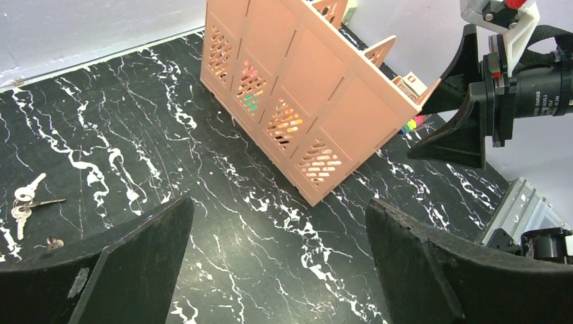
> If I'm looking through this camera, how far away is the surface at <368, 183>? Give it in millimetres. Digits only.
570
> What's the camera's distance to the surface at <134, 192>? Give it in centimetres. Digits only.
43.4
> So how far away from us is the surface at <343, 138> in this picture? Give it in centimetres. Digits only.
36.1
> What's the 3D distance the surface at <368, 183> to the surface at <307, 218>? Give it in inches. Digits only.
6.1
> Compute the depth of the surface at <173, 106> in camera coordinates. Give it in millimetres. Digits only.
522
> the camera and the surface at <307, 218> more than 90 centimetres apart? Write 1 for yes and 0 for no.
0
